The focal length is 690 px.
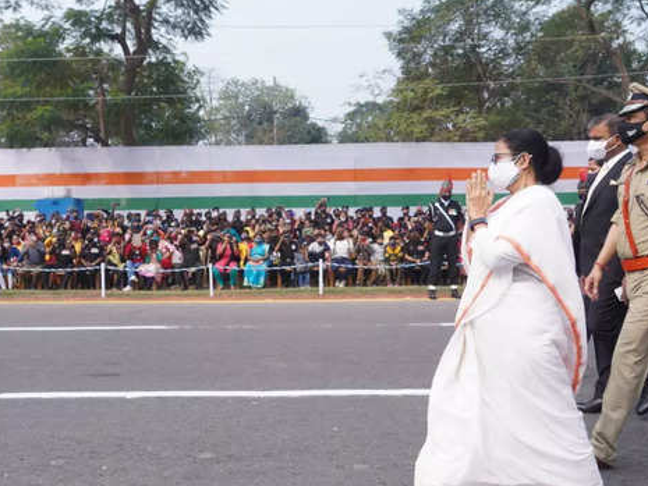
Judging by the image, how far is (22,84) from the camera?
2133 cm

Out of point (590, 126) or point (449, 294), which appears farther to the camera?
point (449, 294)

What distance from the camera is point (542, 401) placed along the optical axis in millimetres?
3077

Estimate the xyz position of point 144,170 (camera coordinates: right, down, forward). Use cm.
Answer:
(-508, -204, 1917)

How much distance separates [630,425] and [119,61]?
2068 cm

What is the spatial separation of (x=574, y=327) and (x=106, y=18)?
21.2 meters

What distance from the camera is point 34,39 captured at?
68.0ft

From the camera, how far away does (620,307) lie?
4807mm

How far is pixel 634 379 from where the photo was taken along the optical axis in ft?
12.5

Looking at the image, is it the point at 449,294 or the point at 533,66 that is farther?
the point at 533,66

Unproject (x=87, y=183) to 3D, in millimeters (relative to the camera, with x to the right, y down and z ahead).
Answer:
(-6707, -1695, 19158)

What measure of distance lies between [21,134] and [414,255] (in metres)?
13.0

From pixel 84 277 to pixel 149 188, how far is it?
5003mm

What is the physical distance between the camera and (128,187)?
19227 mm

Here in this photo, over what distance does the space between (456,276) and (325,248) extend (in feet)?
10.8

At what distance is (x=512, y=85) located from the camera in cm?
3305

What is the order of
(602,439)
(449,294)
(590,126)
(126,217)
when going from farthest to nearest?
(126,217), (449,294), (590,126), (602,439)

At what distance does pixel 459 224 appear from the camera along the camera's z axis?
1208cm

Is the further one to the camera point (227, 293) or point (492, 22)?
point (492, 22)

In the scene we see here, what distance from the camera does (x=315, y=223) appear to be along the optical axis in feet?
53.6

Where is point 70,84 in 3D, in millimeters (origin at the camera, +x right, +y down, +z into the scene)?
(-8028, -5026, 21413)

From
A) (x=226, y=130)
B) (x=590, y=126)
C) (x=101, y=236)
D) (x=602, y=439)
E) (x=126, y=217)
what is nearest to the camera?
(x=602, y=439)

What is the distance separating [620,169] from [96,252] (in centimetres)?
1208
